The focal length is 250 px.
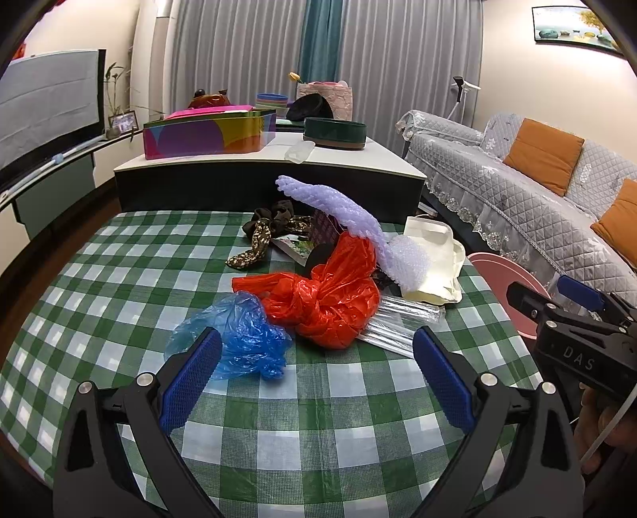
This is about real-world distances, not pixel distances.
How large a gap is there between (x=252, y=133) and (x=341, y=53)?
1.97 meters

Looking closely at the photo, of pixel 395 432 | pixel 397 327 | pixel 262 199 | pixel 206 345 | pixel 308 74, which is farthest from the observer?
pixel 308 74

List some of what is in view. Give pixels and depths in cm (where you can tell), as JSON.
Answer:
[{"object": "red plastic bag", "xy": [331, 299], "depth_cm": 19.7}, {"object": "crumpled blue plastic bag", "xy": [243, 339], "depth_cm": 17.5}, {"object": "green round tin", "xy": [335, 134], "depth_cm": 46.1}, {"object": "book", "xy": [295, 247], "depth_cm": 31.1}, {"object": "lilac foam net", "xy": [339, 211]}, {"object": "green checked tablecloth", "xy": [120, 287], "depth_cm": 23.9}]

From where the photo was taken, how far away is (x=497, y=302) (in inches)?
11.10

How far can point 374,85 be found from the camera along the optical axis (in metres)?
1.74

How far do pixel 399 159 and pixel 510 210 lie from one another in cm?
55.1

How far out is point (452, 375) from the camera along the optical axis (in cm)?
7.1

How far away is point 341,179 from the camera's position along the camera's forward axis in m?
0.38

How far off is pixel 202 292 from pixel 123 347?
0.376 ft

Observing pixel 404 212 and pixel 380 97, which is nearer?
pixel 404 212

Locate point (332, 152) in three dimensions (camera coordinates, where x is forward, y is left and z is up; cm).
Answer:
(44.2, -2.6, 20.8)

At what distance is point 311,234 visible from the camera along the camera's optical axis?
32.0 cm

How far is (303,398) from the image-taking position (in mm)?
175

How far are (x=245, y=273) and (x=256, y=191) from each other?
6.42 inches

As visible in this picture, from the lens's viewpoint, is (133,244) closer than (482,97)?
Yes

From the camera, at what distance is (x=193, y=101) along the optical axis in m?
0.43

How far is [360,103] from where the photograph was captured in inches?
72.68

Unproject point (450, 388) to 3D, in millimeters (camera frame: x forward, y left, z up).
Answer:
(71, -48, -47)
